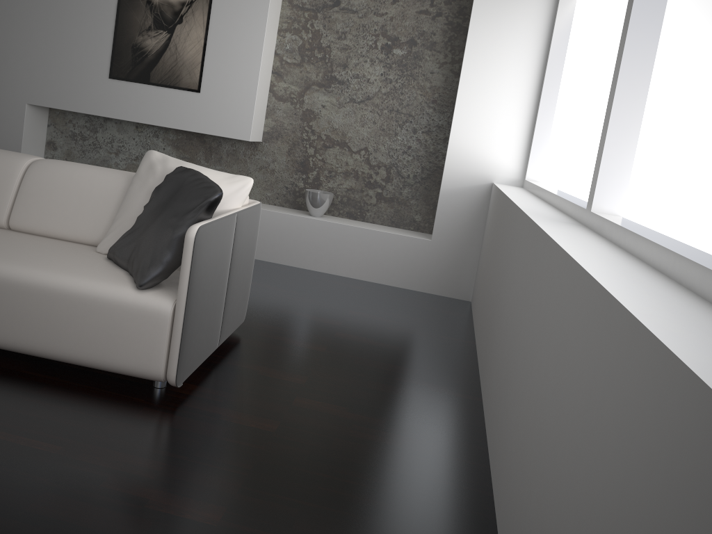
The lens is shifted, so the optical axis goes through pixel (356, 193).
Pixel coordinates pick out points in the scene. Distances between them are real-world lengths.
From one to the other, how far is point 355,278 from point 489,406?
217 cm

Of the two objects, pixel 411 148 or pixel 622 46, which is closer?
pixel 622 46

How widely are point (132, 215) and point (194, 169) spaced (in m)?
0.33

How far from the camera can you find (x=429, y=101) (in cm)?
461

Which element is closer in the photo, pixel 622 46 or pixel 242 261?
pixel 622 46

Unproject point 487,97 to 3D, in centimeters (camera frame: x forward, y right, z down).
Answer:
(427, 92, -67)

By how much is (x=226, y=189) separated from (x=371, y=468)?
1.33 metres

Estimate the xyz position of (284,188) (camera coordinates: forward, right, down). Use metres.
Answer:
(4.84, -0.57, -0.04)

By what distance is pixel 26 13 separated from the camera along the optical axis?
15.6ft

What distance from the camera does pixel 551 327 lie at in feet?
5.06

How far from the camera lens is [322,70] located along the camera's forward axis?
4.72m

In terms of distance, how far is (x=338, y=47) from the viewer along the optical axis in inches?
185

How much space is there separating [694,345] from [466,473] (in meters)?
1.44

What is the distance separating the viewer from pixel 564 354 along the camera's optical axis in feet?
4.48

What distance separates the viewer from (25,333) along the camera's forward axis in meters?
2.26

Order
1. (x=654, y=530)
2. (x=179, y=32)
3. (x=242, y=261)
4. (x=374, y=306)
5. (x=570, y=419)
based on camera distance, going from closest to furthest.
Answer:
1. (x=654, y=530)
2. (x=570, y=419)
3. (x=242, y=261)
4. (x=374, y=306)
5. (x=179, y=32)

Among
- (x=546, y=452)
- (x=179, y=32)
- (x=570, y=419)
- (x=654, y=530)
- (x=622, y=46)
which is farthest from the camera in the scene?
(x=179, y=32)

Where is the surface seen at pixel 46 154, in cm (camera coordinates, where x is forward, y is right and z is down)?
(514, -260, -33)

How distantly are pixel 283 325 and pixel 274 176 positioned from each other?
71.4 inches

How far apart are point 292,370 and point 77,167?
140cm

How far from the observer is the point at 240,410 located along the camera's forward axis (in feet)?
7.41

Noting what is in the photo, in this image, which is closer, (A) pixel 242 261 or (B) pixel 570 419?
(B) pixel 570 419

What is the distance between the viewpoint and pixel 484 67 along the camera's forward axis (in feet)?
14.0
